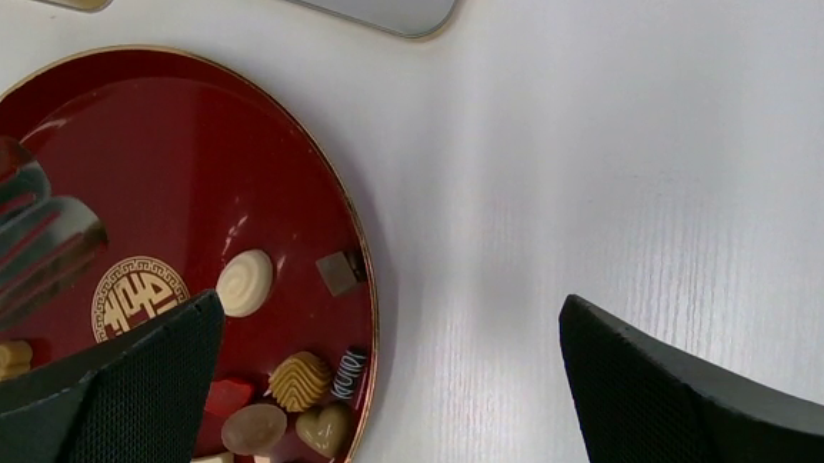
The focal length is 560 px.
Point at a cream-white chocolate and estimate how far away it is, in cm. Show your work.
Location: (246, 279)
Opposite edges: (227, 265), (263, 301)
Apparent span = √((263 − 227)² + (301 − 265)²) = 51 px
Actual span ≈ 2.8 cm
Depth = focal length × actual span / apparent span = 560 × 2.8 / 51 = 30.7 cm
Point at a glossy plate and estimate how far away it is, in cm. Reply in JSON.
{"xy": [199, 172], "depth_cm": 31.7}
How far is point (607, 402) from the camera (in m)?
0.12
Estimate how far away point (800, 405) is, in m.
0.08
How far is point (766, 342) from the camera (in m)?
0.25
